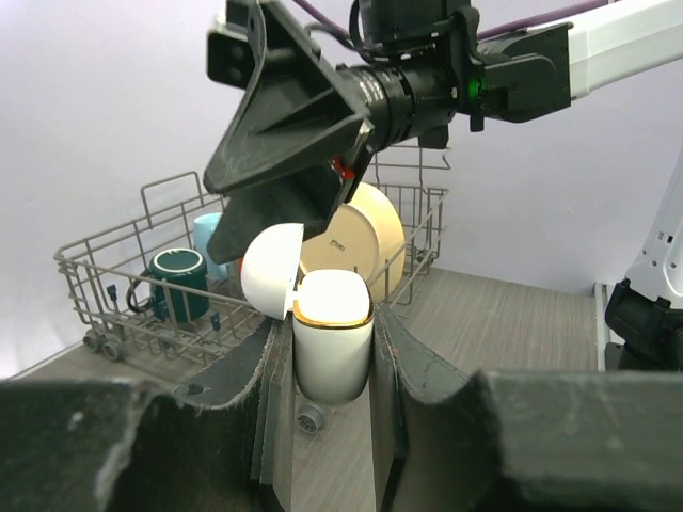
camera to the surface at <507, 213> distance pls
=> 31.3 inches
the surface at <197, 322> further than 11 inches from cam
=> Yes
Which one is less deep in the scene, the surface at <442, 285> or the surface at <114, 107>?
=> The surface at <114, 107>
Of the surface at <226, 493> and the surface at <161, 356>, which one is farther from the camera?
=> The surface at <161, 356>
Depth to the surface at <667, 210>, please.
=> 16.6 inches
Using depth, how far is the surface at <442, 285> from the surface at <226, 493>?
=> 30.1 inches
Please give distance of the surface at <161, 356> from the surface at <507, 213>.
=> 25.5 inches
